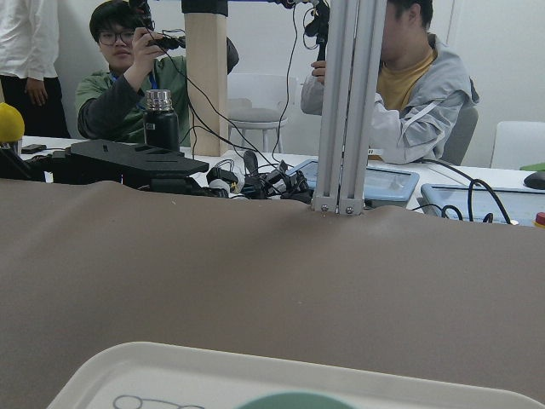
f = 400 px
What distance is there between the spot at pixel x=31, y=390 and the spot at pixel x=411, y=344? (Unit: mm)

About 272 mm.

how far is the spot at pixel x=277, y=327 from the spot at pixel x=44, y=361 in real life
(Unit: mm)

About 172 mm.

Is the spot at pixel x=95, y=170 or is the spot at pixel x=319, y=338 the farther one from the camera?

The spot at pixel x=95, y=170.

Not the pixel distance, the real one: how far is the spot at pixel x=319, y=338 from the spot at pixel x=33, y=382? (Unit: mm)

About 204 mm.

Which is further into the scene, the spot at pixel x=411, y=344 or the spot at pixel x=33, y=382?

The spot at pixel x=411, y=344.

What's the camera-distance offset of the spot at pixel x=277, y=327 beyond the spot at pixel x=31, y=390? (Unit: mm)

About 66 mm.

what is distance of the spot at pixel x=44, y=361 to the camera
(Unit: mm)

About 281 mm.

